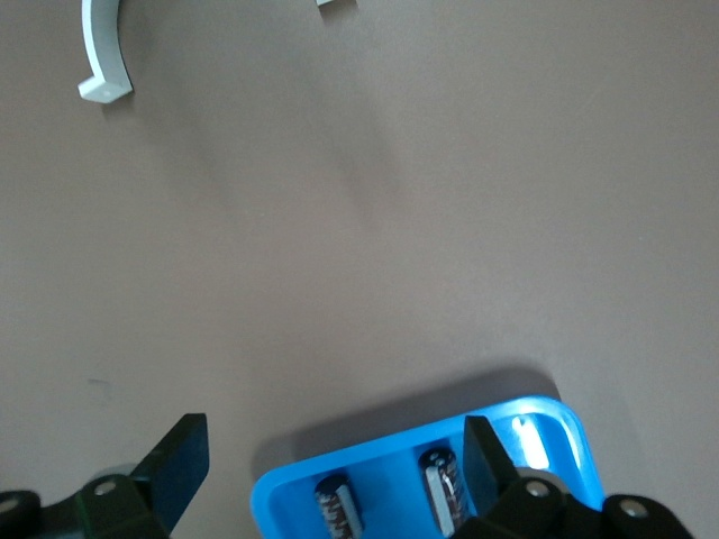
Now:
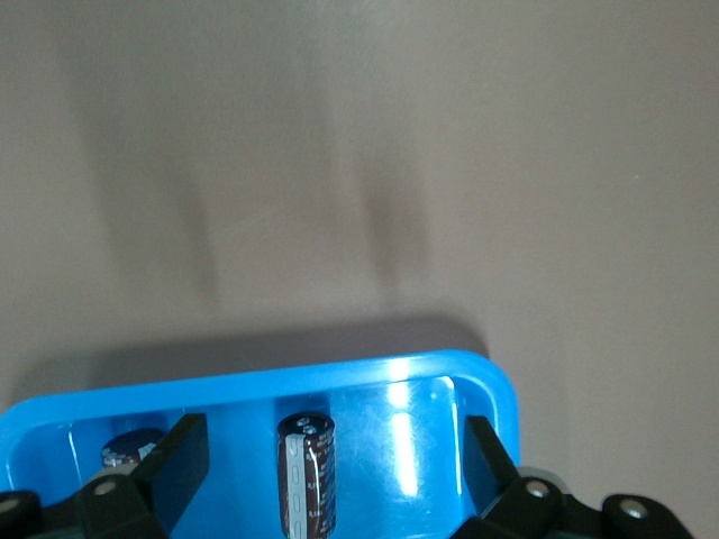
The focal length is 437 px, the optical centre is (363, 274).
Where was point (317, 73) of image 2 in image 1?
[386, 234]
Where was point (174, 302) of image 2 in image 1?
[333, 395]
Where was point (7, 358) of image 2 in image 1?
[244, 448]
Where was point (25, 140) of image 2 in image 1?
[226, 321]
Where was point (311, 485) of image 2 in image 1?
[449, 498]
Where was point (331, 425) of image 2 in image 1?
[454, 456]
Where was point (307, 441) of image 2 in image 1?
[440, 470]
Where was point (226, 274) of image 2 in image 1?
[360, 371]
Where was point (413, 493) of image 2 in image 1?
hidden
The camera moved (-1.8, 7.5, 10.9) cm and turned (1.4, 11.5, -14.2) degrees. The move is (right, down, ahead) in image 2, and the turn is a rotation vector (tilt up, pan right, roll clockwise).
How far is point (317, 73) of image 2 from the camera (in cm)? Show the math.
In image 1: (386, 234)
Lens distortion: small
Corrected for the turn = (386, 234) rotated by (-1.4, -11.5, 14.2) degrees = (307, 240)
Parallax in y = 240 - 73 = 167 px
Pixels from centre = 240 - 274 = -34 px
Depth = (focal length * move down - pixels from centre * move ahead) / parallax = (437 * 7.5 - (-34) * 10.9) / 167 = (3277.5 - (-370.6)) / 167 = 3648.1 / 167 = 21.8 cm
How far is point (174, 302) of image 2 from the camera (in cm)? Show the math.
In image 1: (333, 395)
Lens distortion: small
Corrected for the turn = (333, 395) rotated by (-1.4, -11.5, 14.2) degrees = (211, 389)
Parallax in y = 389 - 302 = 87 px
Pixels from centre = 389 - 274 = 115 px
Depth = (focal length * move down - pixels from centre * move ahead) / parallax = (437 * 7.5 - 115 * 10.9) / 87 = (3277.5 - 1253.5) / 87 = 2024 / 87 = 23.3 cm
